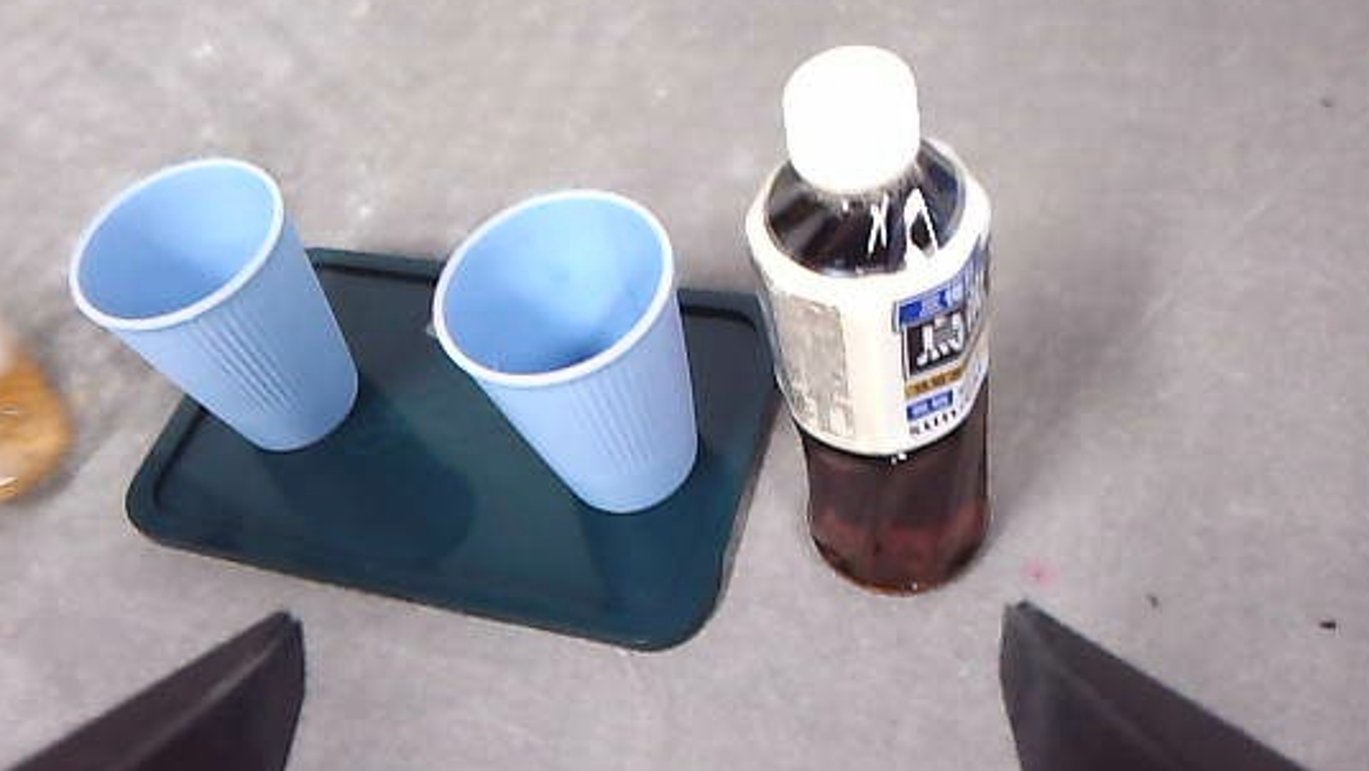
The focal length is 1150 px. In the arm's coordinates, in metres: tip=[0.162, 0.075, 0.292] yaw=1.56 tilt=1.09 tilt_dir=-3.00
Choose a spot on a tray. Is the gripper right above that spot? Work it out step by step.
Tray: pixel (455, 529)
Where the gripper would land: below the image
Gap right in the image ~ -0.152 m
Gap up in the image ~ 0.188 m
Image right, in the arm's axes = (cos(yaw), sin(yaw)) = (cos(1.56), sin(1.56)) = (0.011, 1.000)
Image up, in the arm's axes = (-sin(yaw), cos(yaw)) = (-1.000, 0.011)
Move = gap right * image right + gap up * image up = -0.152 * (0.011, 1.000) + 0.188 * (-1.000, 0.011) = (-0.190, -0.150) m
New position = tip + move = (0.162, 0.075) + (-0.190, -0.150) = (-0.028, -0.075) m
Length of the move = sqrt((-0.190)**2 + (-0.150)**2) = 0.242 m
Lined up (within 0.02 m)? 0.242 >= 0.02, so no
